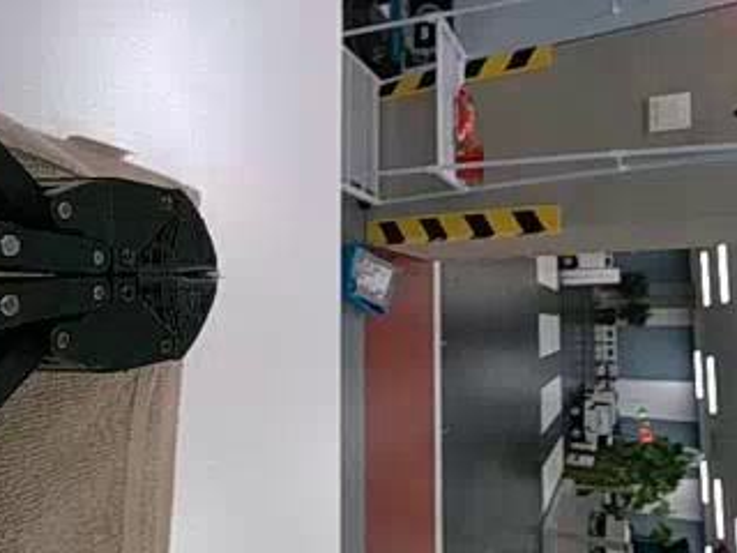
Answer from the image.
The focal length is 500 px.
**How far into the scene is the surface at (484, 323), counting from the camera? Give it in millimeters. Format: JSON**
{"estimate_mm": 3918}

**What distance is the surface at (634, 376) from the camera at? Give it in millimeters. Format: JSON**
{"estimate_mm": 13269}

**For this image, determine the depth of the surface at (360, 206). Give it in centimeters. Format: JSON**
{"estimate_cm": 211}

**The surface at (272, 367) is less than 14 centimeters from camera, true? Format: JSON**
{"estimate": false}

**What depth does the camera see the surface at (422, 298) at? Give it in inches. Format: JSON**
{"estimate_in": 109}

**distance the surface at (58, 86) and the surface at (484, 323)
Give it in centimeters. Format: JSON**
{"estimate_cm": 388}

